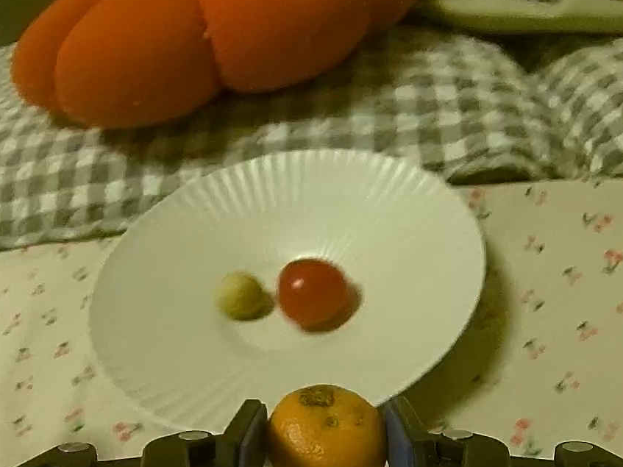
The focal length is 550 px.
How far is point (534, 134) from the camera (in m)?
0.355
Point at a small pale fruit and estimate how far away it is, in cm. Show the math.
Position in the image: (243, 296)
Opposite edges: (223, 280), (261, 318)
Size in pixels = √((261 - 223)² + (318 - 280)²) = 54 px
Physical size ≈ 3.2 cm
Depth = focal length × physical size / size in pixels = 550 × 3.2 / 54 = 32.6 cm
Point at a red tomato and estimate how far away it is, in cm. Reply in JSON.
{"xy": [313, 292], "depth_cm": 28.6}
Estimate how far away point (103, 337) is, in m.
0.271
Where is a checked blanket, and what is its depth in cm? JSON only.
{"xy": [622, 110], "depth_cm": 35.2}
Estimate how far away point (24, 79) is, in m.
0.389
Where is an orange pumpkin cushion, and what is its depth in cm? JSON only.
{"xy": [210, 22], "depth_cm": 34.4}
